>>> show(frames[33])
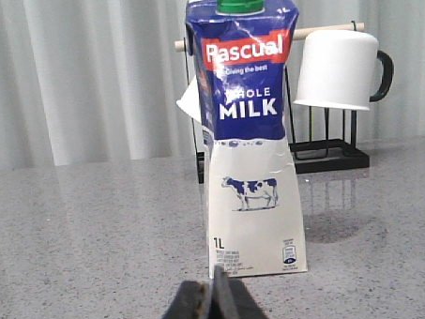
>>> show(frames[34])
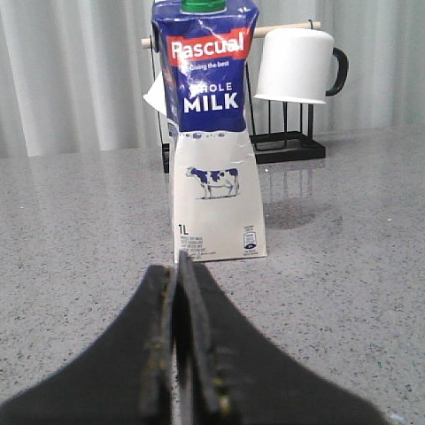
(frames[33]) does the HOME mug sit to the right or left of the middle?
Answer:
right
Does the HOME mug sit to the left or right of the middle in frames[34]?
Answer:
right
